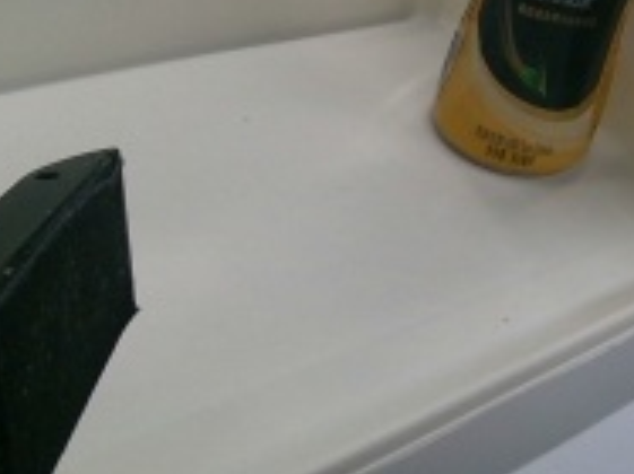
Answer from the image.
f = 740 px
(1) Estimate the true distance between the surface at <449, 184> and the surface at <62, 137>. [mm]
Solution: About 133 mm apart.
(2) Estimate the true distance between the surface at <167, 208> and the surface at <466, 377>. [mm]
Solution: About 104 mm apart.
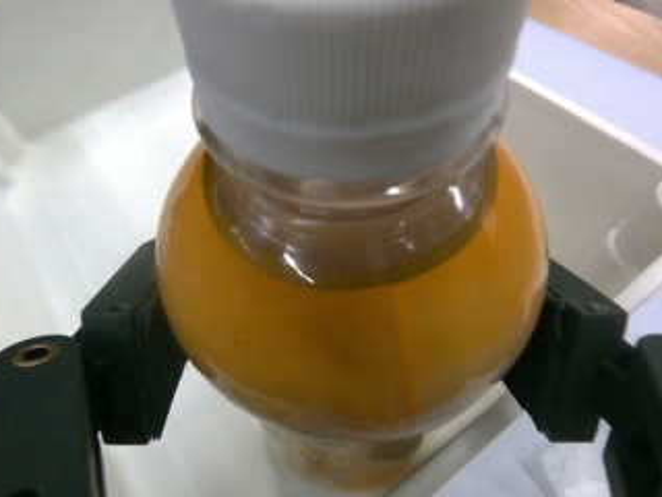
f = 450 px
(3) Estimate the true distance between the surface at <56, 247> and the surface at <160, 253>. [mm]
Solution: About 194 mm apart.
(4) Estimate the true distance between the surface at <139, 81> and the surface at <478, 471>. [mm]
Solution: About 289 mm apart.
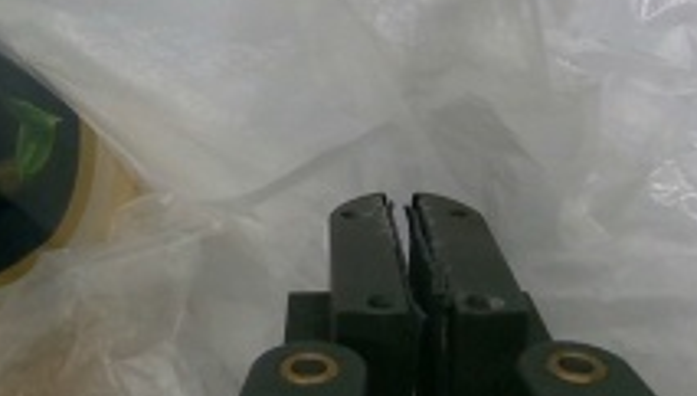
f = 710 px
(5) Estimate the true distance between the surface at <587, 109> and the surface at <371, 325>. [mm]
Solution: About 113 mm apart.
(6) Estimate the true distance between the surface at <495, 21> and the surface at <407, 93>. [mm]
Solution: About 31 mm apart.
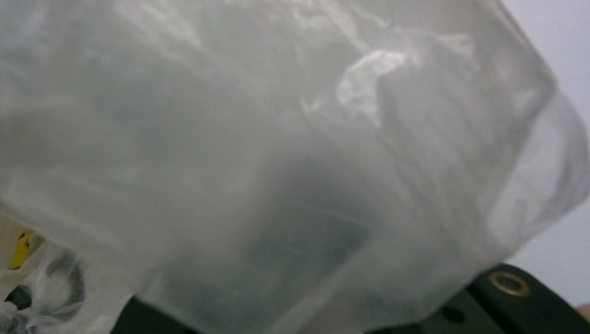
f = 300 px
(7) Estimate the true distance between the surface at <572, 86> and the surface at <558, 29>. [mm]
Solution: About 60 mm apart.
